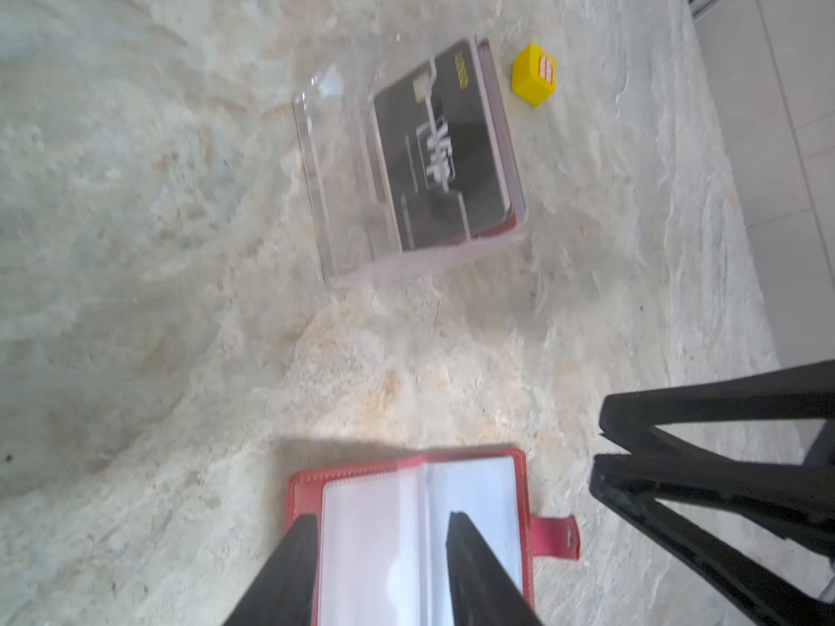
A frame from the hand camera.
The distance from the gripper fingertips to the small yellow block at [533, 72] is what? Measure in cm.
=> The small yellow block at [533, 72] sits 32.1 centimeters from the gripper's fingertips.
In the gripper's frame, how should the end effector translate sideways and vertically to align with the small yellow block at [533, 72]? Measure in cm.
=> In the gripper frame, pointing the fingers straight at the small yellow block at [533, 72] calls for a shift of 12.2 centimeters right and 12.6 centimeters up.
